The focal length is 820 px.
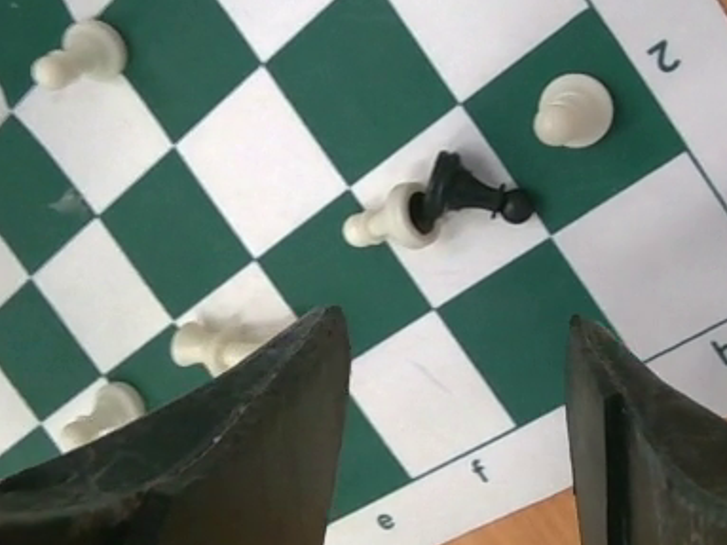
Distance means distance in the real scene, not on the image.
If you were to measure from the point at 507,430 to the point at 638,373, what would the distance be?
0.107 metres

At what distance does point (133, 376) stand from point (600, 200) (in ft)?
0.508

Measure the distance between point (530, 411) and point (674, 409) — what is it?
0.373ft

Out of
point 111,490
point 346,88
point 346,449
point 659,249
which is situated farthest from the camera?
point 346,449

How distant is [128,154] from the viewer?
232mm

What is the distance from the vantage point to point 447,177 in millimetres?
180

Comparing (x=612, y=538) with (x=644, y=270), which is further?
(x=644, y=270)

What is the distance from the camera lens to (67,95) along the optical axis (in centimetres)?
23.4

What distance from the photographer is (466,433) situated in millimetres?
215

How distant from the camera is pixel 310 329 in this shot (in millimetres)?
135

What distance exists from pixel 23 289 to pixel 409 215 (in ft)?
0.465

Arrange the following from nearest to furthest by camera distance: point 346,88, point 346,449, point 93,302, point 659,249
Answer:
1. point 659,249
2. point 346,88
3. point 346,449
4. point 93,302

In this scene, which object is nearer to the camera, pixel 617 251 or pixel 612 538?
pixel 612 538

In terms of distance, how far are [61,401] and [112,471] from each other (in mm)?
210

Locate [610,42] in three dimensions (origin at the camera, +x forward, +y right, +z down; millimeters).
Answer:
(165, 52, -49)

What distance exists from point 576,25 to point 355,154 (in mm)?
63

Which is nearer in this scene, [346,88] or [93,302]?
[346,88]

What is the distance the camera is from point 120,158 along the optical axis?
0.234 metres

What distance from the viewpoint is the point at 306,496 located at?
12.2 centimetres

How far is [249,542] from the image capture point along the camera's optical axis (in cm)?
9.5

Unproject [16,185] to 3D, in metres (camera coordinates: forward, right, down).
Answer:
(0.255, -0.100, -0.026)

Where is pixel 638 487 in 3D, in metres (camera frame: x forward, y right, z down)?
(0.079, 0.027, 0.021)

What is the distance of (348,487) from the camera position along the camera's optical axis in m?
0.238
